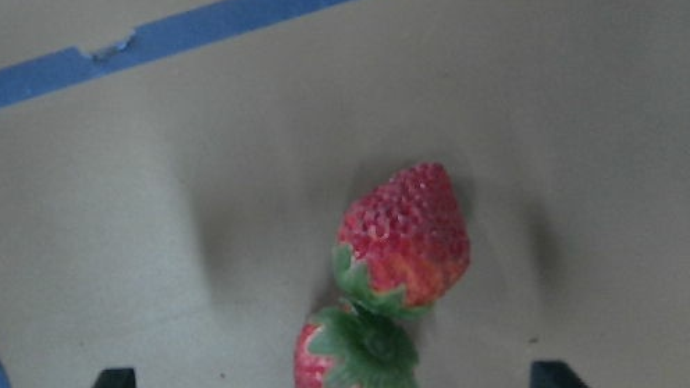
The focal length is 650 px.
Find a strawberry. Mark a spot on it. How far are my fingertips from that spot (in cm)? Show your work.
Where the fingertips would meet: pixel (329, 379), depth ≈ 16.0 cm
Strawberry: pixel (404, 242), depth ≈ 15.1 cm
Forward = object depth − fingertip depth = 15.1 − 16.0 = -0.9 cm
Right of the fingertips ≈ 1.7 cm
Down from the fingertips ≈ -3.5 cm
Total distance = √(forward² + right² + down²) = √((-0.9)² + 1.7² + (-3.5)²) = 4.0 cm
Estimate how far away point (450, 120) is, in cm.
17.3
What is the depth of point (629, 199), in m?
0.173
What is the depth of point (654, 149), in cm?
17.1
